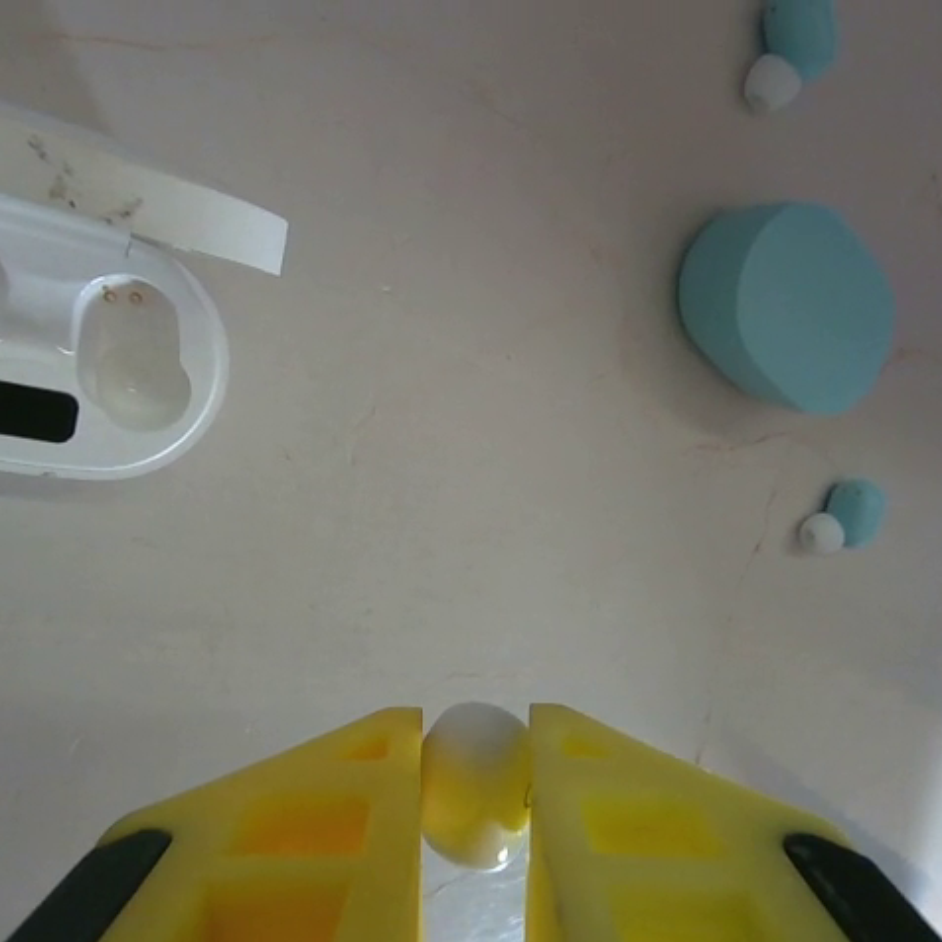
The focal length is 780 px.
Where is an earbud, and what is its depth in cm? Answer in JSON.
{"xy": [474, 790], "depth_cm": 8.6}
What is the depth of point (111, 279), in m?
0.121
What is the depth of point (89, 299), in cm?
12.0
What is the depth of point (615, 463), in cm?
20.0
